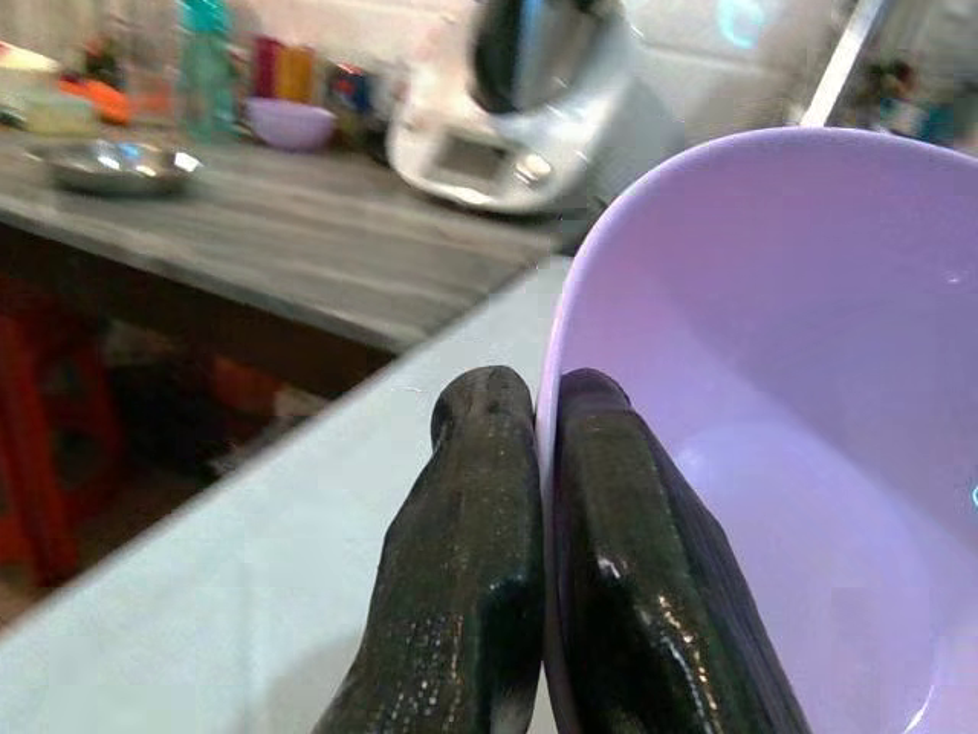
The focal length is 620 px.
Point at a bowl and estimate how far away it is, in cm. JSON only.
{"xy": [291, 126], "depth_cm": 96.8}
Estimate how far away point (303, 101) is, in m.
1.09
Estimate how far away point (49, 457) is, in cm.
93.6
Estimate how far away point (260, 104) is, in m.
0.99
